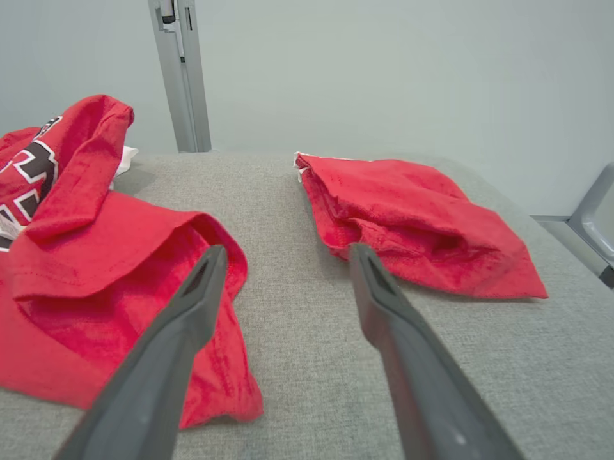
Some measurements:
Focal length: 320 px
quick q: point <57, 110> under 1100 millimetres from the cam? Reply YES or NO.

YES

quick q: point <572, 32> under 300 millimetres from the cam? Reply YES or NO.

NO

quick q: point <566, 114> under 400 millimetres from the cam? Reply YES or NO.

NO

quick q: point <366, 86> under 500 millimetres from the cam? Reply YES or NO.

NO

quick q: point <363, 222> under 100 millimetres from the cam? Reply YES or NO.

NO

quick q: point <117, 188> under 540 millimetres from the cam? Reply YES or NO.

YES

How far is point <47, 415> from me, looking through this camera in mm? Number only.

142

